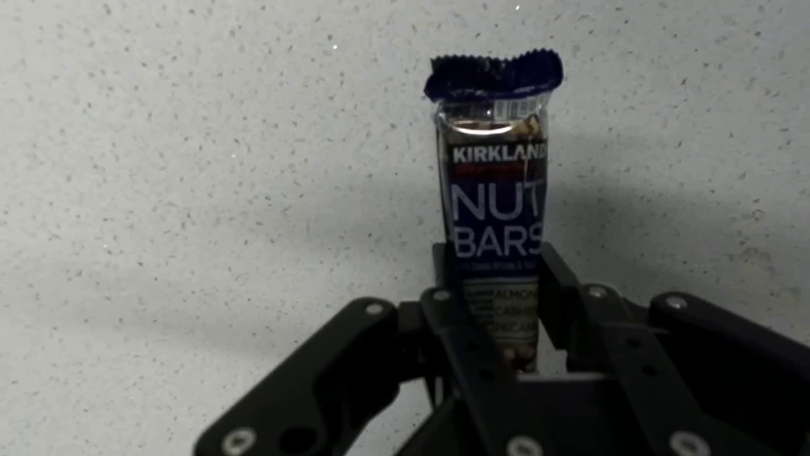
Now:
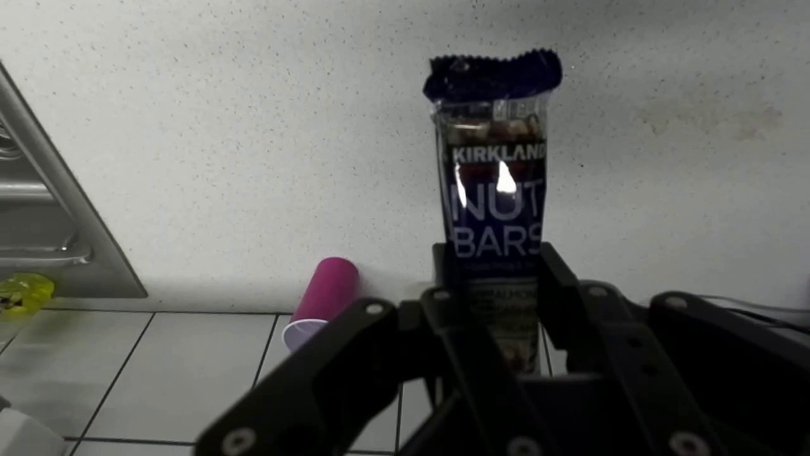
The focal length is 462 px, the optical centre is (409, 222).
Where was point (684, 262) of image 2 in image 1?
out of view
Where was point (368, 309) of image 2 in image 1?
on the gripper
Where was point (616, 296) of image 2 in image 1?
on the gripper
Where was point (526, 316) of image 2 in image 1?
on the gripper
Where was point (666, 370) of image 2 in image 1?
on the gripper
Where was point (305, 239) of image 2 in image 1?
hidden
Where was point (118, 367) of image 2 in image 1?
out of view
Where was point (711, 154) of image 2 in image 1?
out of view
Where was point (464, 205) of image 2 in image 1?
moved
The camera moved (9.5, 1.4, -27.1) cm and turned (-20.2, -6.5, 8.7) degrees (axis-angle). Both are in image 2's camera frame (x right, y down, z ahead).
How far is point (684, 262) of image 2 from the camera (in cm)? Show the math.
Match in image 1: out of view, so can't triangulate
Estimated depth ≈ 59.6 cm
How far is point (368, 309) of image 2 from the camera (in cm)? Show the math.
Match in image 1: it moves with the camera, so can't triangulate
Estimated depth ≈ 12.2 cm
